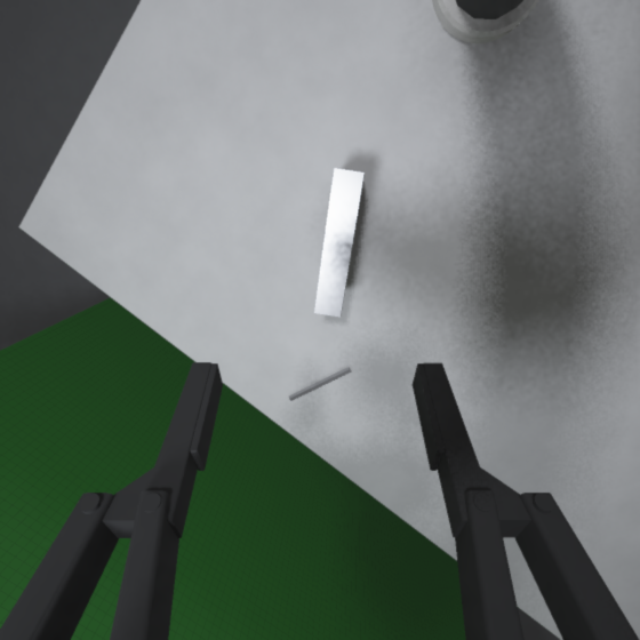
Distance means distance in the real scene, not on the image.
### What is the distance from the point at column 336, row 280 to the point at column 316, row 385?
about 17.3 centimetres

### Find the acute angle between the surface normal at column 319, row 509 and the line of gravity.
about 90 deg

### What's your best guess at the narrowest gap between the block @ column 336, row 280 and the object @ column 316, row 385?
about 9.1 centimetres

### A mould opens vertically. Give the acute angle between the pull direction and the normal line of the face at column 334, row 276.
about 0 deg

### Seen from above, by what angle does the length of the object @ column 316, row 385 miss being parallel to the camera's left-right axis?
about 31 deg

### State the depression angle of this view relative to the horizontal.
about 70 deg

